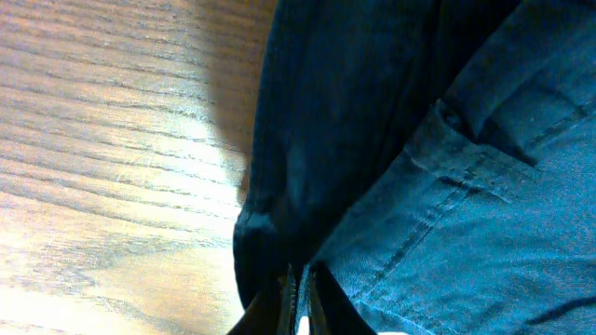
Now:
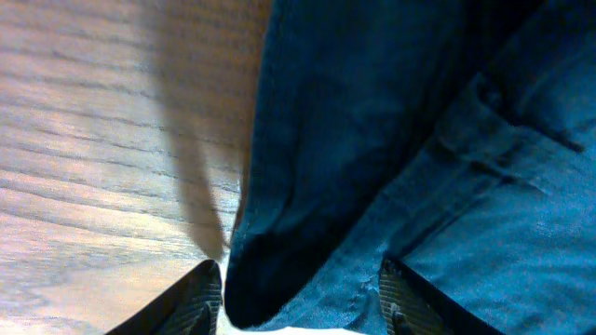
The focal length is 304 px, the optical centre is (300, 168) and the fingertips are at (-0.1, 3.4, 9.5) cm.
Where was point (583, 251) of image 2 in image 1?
[539, 248]
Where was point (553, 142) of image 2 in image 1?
[509, 157]
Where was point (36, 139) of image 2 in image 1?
[97, 148]
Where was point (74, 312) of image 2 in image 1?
[115, 292]
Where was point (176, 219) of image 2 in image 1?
[204, 213]
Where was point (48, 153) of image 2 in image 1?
[105, 159]
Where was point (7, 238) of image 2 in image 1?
[67, 228]
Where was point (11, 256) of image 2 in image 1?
[68, 243]
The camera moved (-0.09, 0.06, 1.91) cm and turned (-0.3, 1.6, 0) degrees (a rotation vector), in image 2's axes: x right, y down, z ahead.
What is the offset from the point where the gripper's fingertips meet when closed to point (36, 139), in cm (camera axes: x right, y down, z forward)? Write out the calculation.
Match in image 1: (97, 148)
Lens distortion: small
Corrected for the turn = (97, 148) rotated by (0.3, -1.6, 0) degrees = (84, 146)
Shift in x = 84 - 36 = 48 px
Pixels from centre = 84 - 300 = -216 px
Depth = (focal length * move right - pixels from centre * move ahead) / shift = (304 * (-0.09) - (-216) * 1.91) / 48 = (-27.36 - (-412.56)) / 48 = 385.2 / 48 = 8.0 cm
Right of the camera = (x - centre x) * depth / focal length = (36 - 300) * 8.0 / 304 = -6.9 cm
Down from the camera = (y - centre y) * depth / focal length = (139 - 168) * 8.0 / 304 = -0.8 cm
Offset = (right, down, depth) - fingertips = (-6.9, -0.8, 8.0) - (-0.1, 3.4, 9.5) = (-6.8, -4.2, -1.5) cm
If I closed now, would that point be between the fingertips? no
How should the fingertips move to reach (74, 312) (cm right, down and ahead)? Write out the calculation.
Match in image 1: (115, 292)
Lens distortion: small
Corrected for the turn = (115, 292) rotated by (0.3, -1.6, 0) degrees = (104, 292)
Shift in x = 104 - 74 = 30 px
Pixels from centre = 104 - 300 = -196 px
Depth = (focal length * move right - pixels from centre * move ahead) / shift = (304 * (-0.09) - (-196) * 1.91) / 30 = (-27.36 - (-374.36)) / 30 = 347 / 30 = 11.6 cm
Right of the camera ~ -8.8 cm
Down from the camera ~ 5.6 cm
Offset = (right, down, depth) - fingertips = (-8.8, 5.6, 11.6) - (-0.1, 3.4, 9.5) = (-8.7, 2.2, 2.1) cm
If I closed now, would that point be between the fingertips? no
